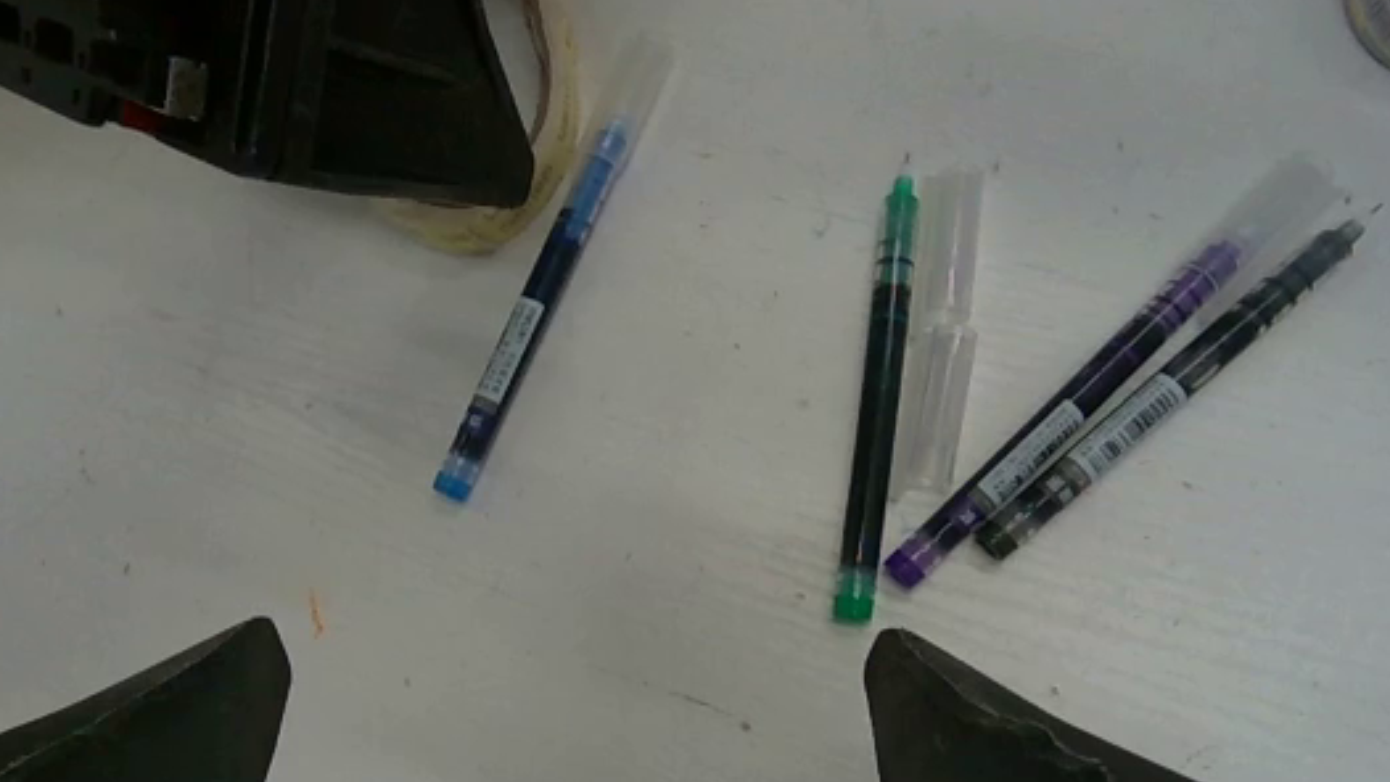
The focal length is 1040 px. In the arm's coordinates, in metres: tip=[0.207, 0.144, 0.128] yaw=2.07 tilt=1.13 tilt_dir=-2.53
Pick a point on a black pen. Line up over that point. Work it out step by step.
Black pen: pixel (1171, 394)
Where the gripper would land: (696, 708)
Error right in the image ≈ 0.114 m
Error up in the image ≈ 0.072 m
Image right, in the arm's axes = (cos(yaw), sin(yaw)) = (cos(2.07), sin(2.07)) = (-0.479, 0.878)
Image up, in the arm's axes = (-sin(yaw), cos(yaw)) = (-0.878, -0.479)
Move = error right × image right + error up × image up = 0.114 × (-0.479, 0.878) + 0.072 × (-0.878, -0.479) = (-0.118, 0.066) m
Target = tip + move = (0.207, 0.144) + (-0.118, 0.066) = (0.089, 0.210) m
Distance to move = √((-0.118)² + 0.066²) = 0.135 m
Lined up to begin with (within 0.02 m)? 0.135 ≥ 0.02, so no
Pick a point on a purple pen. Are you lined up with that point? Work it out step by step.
Purple pen: pixel (1050, 434)
Where the gripper would land: (696, 708)
Error right in the image ≈ 0.087 m
Error up in the image ≈ 0.064 m
Image right, in the arm's axes = (cos(yaw), sin(yaw)) = (cos(2.07), sin(2.07)) = (-0.479, 0.878)
Image up, in the arm's axes = (-sin(yaw), cos(yaw)) = (-0.878, -0.479)
Move = error right × image right + error up × image up = 0.087 × (-0.479, 0.878) + 0.064 × (-0.878, -0.479) = (-0.098, 0.046) m
Target = tip + move = (0.207, 0.144) + (-0.098, 0.046) = (0.109, 0.190) m
Distance to move = √((-0.098)² + 0.046²) = 0.108 m
Lined up (within 0.02 m)? 0.108 ≥ 0.02, so no
